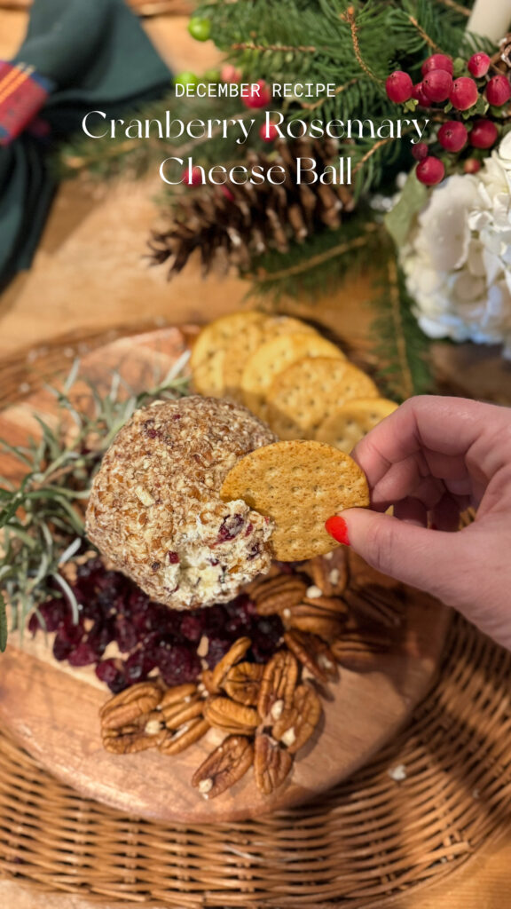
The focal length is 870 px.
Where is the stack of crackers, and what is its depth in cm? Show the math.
Position in the image: (288, 378)
Opposite edges: (199, 336), (379, 420)
Span in the image = √((379 - 199)² + (420 - 336)²) = 199 px
True span ≈ 10.7 cm
Depth = focal length · true span / span in the image = 870 · 10.7 / 199 = 46.8 cm
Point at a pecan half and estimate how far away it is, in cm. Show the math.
Position in the image: (278, 684)
Opposite edges: (263, 719), (287, 650)
Span in the image = √((287 - 263)² + (719 - 650)²) = 73 px
True span ≈ 3.5 cm
Depth = focal length · true span / span in the image = 870 · 3.5 / 73 = 41.7 cm
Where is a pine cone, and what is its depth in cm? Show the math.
Position in the image: (254, 212)
Opposite edges: (152, 256), (350, 186)
Span in the image = √((350 - 152)² + (256 - 186)²) = 210 px
True span ≈ 11.5 cm
Depth = focal length · true span / span in the image = 870 · 11.5 / 210 = 47.6 cm
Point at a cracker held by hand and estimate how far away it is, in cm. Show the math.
Position in the image: (298, 493)
Opposite edges: (224, 480), (365, 505)
Span in the image = √((365 - 224)² + (505 - 480)²) = 143 px
True span ≈ 6.1 cm
Depth = focal length · true span / span in the image = 870 · 6.1 / 143 = 37.1 cm
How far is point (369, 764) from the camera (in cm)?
43.3
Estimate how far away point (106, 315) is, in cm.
55.2
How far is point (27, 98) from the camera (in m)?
0.531
